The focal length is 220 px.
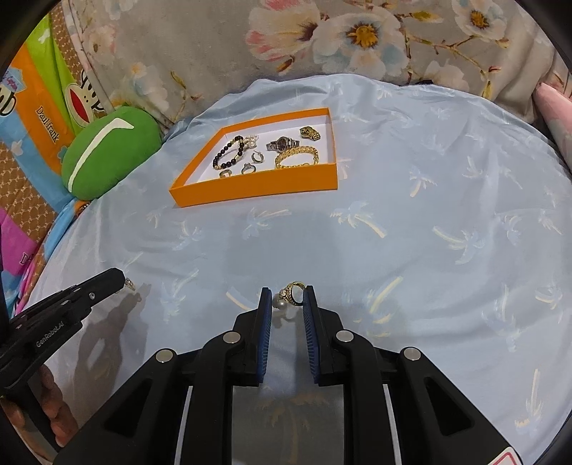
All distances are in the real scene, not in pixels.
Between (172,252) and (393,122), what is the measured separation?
36.8cm

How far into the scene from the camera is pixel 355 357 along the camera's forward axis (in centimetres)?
6.7

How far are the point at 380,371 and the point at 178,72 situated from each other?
2.233 ft

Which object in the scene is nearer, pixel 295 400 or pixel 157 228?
pixel 295 400

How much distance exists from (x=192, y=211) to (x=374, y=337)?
0.787ft

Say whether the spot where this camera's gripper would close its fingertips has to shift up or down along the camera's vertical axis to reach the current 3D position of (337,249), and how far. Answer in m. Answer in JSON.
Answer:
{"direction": "up", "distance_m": 0.029}

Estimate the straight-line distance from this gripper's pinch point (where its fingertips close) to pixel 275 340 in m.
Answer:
0.030

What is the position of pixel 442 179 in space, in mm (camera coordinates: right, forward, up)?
(177, 200, 70)

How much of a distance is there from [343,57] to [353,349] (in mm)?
549

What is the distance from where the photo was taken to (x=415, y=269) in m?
0.144

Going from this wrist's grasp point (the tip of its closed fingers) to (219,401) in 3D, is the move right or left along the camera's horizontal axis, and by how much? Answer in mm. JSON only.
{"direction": "left", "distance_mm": 20}

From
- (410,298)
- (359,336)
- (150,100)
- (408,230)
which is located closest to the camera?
(359,336)

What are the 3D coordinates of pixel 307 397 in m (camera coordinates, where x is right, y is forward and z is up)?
(0.012, 0.105, -0.091)

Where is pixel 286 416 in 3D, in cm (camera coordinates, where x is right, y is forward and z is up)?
(0.0, 9.9, -10.2)

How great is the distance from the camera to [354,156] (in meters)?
0.261

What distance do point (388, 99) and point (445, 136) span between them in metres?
0.136

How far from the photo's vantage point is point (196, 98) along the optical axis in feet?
1.594

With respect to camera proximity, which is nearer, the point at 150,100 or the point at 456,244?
the point at 456,244

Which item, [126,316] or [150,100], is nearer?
[126,316]

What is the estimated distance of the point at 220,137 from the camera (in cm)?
37.3

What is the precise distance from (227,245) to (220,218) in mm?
46

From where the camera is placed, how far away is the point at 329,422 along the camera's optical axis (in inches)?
3.62

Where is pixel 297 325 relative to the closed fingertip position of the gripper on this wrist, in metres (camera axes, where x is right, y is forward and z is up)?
(0.006, 0.009, -0.019)

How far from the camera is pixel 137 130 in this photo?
0.477 metres

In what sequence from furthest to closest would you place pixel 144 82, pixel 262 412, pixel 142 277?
pixel 144 82, pixel 142 277, pixel 262 412

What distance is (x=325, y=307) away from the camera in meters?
0.143

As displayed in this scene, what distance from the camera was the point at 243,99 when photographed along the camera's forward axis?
42.6 centimetres
